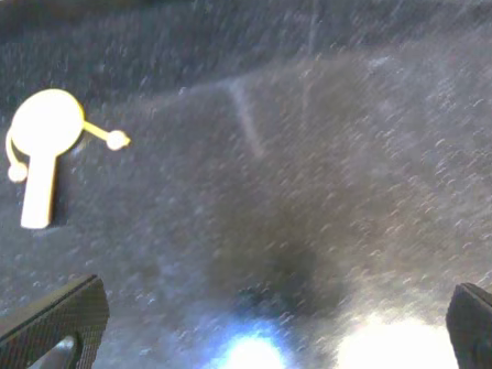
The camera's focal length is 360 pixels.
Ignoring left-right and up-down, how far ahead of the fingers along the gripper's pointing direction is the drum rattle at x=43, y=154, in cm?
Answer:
16
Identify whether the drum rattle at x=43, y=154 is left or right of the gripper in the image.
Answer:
left
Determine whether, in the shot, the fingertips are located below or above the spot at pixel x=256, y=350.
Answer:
above
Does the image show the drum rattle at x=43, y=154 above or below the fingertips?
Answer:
above
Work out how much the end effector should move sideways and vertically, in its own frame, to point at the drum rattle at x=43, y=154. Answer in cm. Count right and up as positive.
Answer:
(-18, -4)
